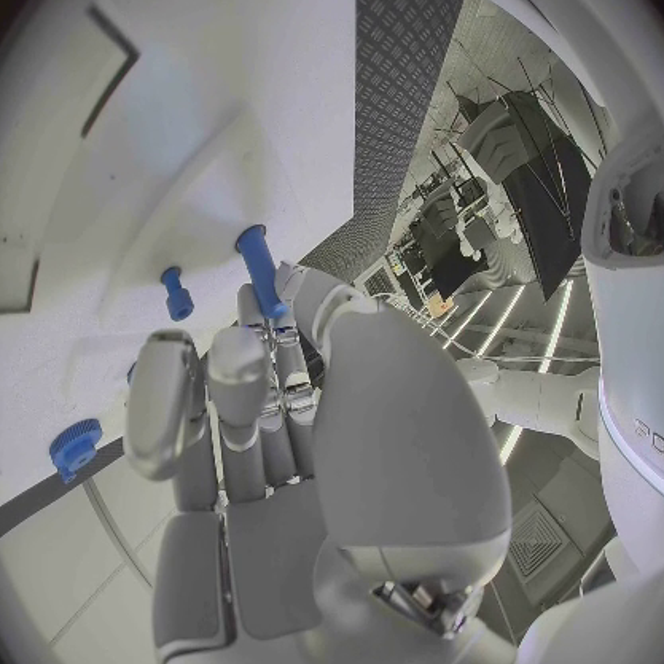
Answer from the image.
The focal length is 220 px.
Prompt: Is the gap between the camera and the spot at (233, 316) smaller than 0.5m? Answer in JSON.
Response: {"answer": true}

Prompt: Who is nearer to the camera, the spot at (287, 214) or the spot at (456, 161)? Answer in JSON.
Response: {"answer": "spot at (287, 214)"}

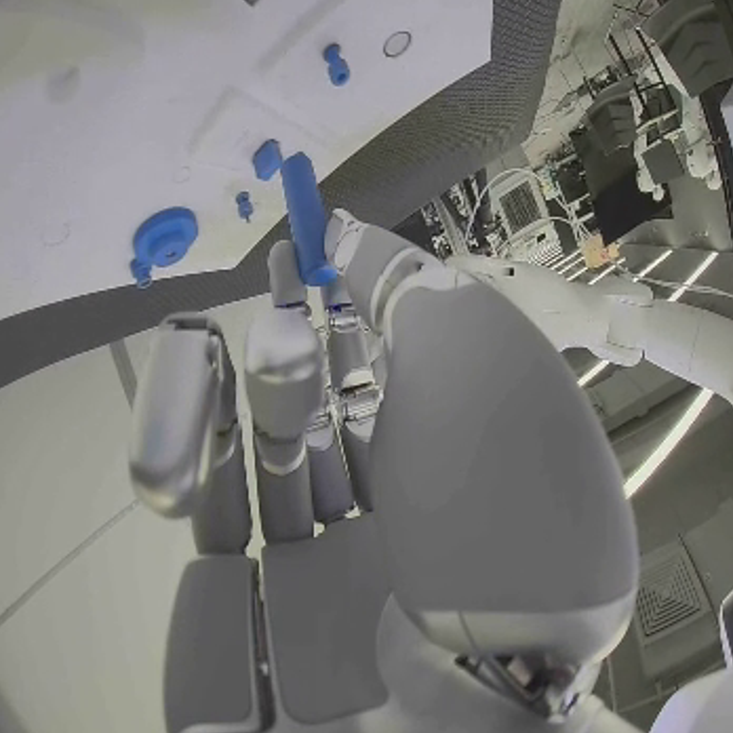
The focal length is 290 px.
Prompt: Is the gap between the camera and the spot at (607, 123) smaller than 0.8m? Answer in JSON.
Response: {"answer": false}

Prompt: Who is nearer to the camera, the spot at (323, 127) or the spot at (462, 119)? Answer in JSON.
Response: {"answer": "spot at (323, 127)"}

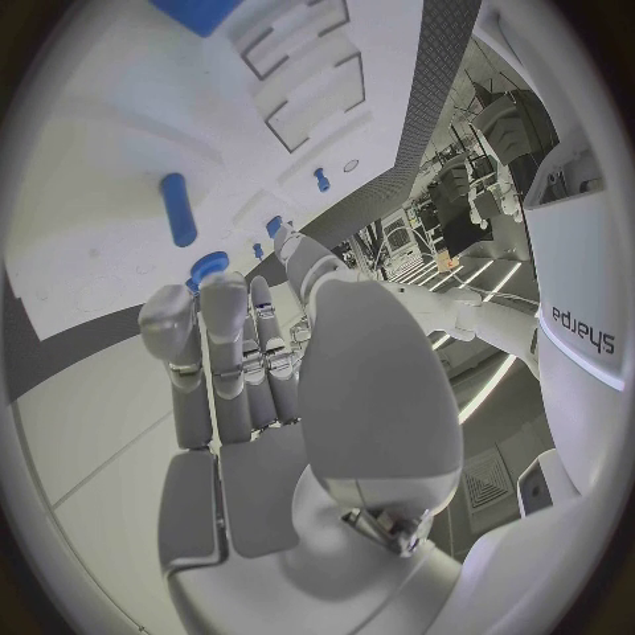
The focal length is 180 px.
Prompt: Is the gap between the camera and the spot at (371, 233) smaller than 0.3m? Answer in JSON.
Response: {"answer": false}

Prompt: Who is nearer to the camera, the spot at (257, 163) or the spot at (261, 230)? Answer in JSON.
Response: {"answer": "spot at (257, 163)"}

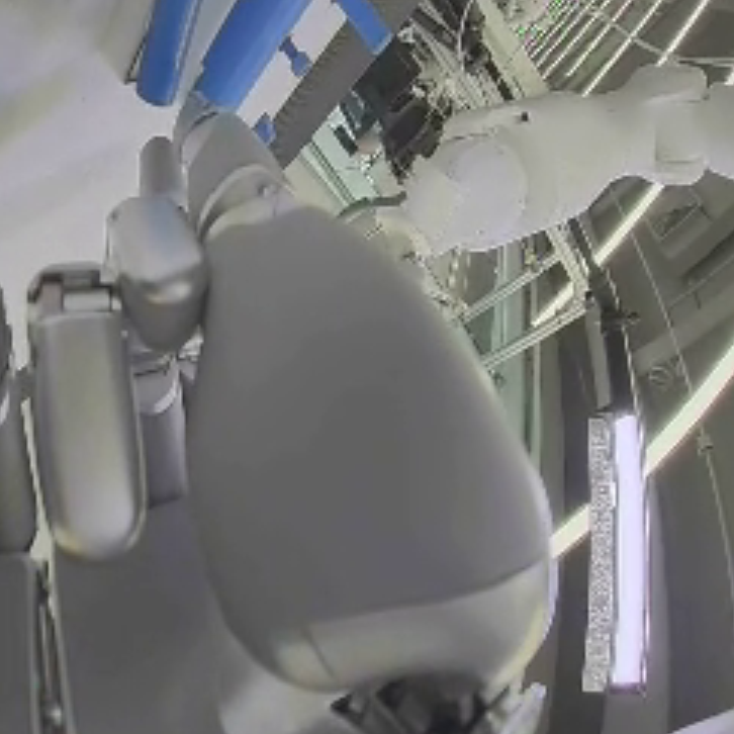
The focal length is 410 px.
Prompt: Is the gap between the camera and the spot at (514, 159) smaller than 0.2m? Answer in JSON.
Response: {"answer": false}

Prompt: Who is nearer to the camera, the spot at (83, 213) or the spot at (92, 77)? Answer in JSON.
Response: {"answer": "spot at (92, 77)"}

